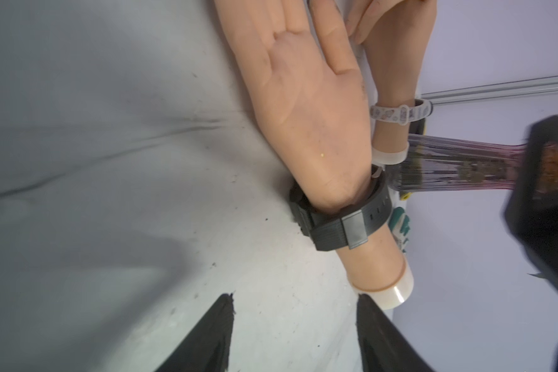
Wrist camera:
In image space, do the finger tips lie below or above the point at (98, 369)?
In the shot, the finger tips are above the point at (98, 369).

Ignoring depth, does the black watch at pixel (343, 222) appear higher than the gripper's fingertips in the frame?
Yes.

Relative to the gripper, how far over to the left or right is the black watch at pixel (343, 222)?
2.7 centimeters to the right, roughly.

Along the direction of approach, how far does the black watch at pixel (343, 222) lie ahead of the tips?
4.2 centimeters ahead.

